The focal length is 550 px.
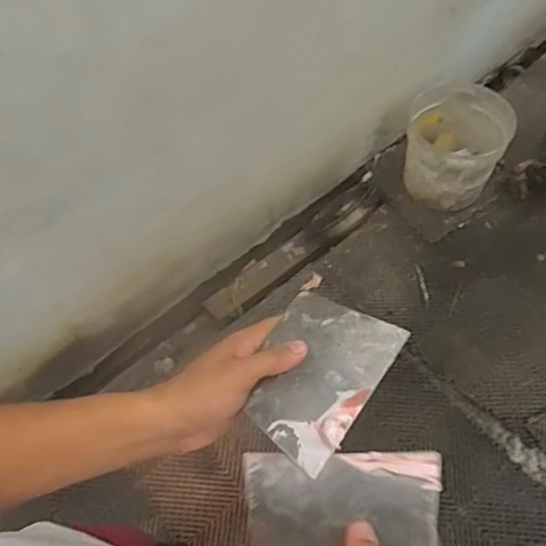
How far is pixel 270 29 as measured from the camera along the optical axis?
116.6 centimetres

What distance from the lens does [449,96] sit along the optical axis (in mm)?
1748

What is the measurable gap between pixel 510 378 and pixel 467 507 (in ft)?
1.253

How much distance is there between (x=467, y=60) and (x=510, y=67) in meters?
0.464

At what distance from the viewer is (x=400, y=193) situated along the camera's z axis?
1866mm

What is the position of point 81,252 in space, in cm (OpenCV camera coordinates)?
(-41.8, -4.5, 120.0)

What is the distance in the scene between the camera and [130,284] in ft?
4.992

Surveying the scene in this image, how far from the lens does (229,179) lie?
1452mm

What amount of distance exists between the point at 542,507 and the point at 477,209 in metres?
0.922

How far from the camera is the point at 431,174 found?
5.612ft

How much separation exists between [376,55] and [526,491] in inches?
47.92

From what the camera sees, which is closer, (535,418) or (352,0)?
(352,0)

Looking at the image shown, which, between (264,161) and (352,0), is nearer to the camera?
(352,0)

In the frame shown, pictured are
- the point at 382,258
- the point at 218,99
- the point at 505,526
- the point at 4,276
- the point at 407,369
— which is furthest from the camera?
the point at 382,258

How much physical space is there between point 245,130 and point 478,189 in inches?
34.55

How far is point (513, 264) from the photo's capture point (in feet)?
5.694

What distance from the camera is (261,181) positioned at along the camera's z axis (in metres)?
1.534

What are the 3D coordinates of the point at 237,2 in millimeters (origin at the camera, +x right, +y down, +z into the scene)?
(-70, -532, 1071)

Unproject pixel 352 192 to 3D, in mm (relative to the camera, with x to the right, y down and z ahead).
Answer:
(284, -287, 1942)

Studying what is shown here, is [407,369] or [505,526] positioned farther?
[407,369]

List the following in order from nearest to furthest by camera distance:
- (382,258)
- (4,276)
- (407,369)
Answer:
1. (4,276)
2. (407,369)
3. (382,258)

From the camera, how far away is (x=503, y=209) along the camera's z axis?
1.830 metres

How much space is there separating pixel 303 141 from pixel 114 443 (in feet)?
4.010
